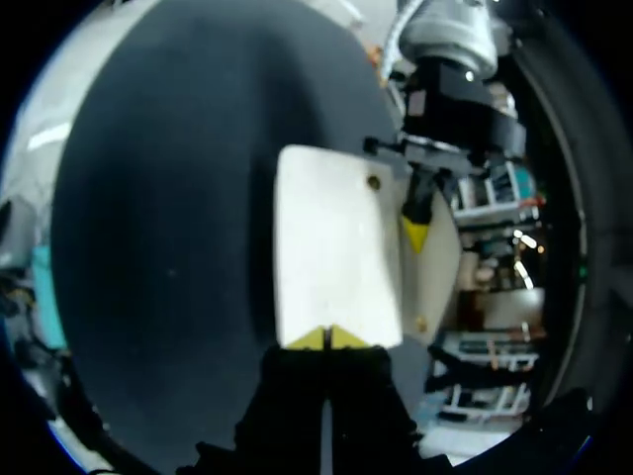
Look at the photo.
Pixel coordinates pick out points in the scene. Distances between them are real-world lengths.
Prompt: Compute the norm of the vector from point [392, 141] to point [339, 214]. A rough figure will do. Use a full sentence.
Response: The distance of point [392, 141] from point [339, 214] is about 428mm.

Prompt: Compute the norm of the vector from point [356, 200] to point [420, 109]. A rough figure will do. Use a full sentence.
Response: The distance of point [356, 200] from point [420, 109] is about 107mm.

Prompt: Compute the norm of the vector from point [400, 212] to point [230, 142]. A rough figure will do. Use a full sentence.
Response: The distance of point [400, 212] from point [230, 142] is about 206mm.

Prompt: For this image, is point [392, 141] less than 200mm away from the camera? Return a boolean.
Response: false

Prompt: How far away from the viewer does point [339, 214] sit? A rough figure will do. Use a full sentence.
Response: The depth at point [339, 214] is 192mm.

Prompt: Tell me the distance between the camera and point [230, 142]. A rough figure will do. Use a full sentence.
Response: The camera is separated from point [230, 142] by 191mm.

